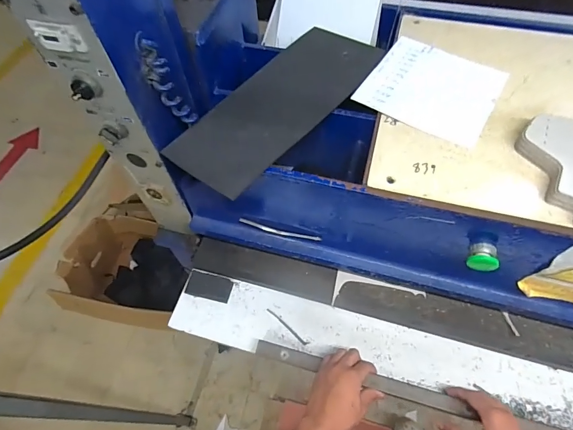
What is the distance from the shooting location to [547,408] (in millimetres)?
575

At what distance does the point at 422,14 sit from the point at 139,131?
1.910ft

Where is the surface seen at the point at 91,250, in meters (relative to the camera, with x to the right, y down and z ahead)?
(-0.939, 0.172, 1.709)

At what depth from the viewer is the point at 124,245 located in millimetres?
1915

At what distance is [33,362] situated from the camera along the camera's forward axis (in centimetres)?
164.1

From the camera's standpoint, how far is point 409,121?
54.1cm

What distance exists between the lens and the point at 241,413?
154.5 centimetres

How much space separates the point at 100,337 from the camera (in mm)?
1824

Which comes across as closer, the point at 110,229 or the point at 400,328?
the point at 400,328

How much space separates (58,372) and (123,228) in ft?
2.399

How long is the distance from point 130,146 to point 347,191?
0.332m

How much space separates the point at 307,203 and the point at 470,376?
0.406 metres

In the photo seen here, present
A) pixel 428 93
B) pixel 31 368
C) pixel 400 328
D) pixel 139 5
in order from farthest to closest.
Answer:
pixel 31 368, pixel 400 328, pixel 428 93, pixel 139 5

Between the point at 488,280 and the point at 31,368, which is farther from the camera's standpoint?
the point at 31,368

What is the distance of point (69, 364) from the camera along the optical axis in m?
1.709

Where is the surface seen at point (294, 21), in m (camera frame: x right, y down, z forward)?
(0.016, -0.399, 0.733)

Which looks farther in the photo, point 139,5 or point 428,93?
point 428,93

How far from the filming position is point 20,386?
5.130ft

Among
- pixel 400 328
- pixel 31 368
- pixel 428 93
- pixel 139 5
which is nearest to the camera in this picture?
pixel 139 5

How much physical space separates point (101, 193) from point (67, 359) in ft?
2.913

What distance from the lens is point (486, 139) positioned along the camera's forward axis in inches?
20.35

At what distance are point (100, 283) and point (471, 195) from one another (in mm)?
1768

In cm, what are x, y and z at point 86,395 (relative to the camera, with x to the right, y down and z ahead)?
(-95.4, 86.0, 169.4)
